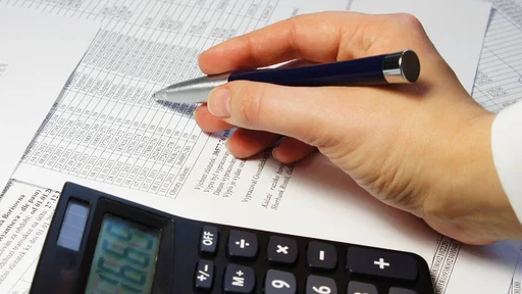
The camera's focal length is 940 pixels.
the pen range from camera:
429 mm.
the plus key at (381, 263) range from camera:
406 mm.
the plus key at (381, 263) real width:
11 mm.
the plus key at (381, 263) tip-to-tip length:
31 mm.
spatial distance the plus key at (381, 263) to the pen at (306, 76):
93 mm.
